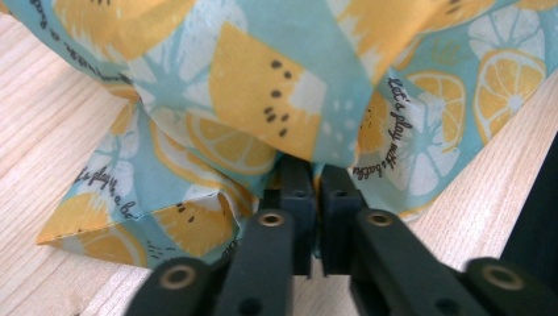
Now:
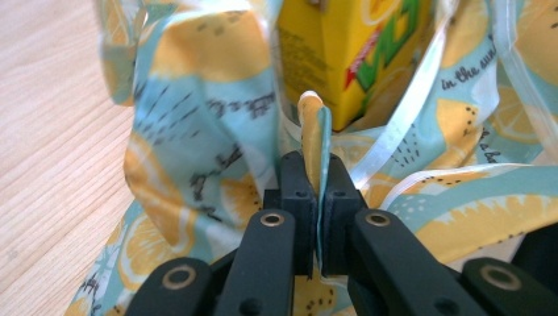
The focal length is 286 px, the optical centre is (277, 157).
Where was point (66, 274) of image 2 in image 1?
[38, 201]
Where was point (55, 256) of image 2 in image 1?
[16, 181]
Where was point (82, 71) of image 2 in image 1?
out of view
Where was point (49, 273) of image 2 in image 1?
[12, 202]
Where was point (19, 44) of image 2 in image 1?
out of view
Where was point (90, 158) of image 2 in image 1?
[38, 59]
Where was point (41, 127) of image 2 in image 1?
out of view
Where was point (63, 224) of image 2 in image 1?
[18, 142]
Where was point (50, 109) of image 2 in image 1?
out of view
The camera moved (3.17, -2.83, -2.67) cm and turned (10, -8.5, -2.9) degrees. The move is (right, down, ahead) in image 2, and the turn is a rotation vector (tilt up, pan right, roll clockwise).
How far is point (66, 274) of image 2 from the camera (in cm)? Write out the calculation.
Same point in image 1: (38, 201)
Lens distortion: small
With the camera's turn undone = (38, 201) rotated by (-10, 8.5, 2.9) degrees = (93, 236)
Parallax in y = 236 - 274 = -38 px
Pixels from centre = 236 - 157 = 79 px
Depth = (focal length × move down - pixels from centre × move ahead) / parallax = (286 × (-2.83) - 79 × (-2.67)) / (-38) = (-809.38 - (-210.93)) / (-38) = -598.45 / (-38) = 15.7 cm
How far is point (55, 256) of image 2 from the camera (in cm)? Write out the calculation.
Same point in image 1: (16, 181)
Lens distortion: small
With the camera's turn undone = (16, 181) rotated by (-10, 8.5, 2.9) degrees = (78, 216)
Parallax in y = 216 - 256 = -40 px
Pixels from centre = 216 - 157 = 59 px
Depth = (focal length × move down - pixels from centre × move ahead) / parallax = (286 × (-2.83) - 59 × (-2.67)) / (-40) = (-809.38 - (-157.53)) / (-40) = -651.85 / (-40) = 16.3 cm
